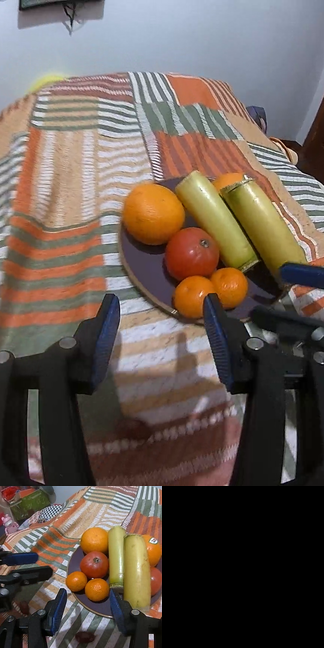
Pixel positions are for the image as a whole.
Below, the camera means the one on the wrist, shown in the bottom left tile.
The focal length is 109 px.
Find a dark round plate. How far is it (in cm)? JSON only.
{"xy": [102, 609], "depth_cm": 15.3}
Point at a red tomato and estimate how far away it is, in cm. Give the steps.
Location: (94, 565)
Edge pixels: (79, 566), (108, 564)
Span in the image = √((108 − 79)² + (566 − 564)²) = 29 px
Actual span ≈ 4.8 cm
Distance = focal length × actual span ÷ span in the image = 109 × 4.8 ÷ 29 = 18.0 cm
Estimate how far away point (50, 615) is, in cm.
7.5
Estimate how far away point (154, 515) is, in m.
0.28
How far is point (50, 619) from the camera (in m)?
0.07
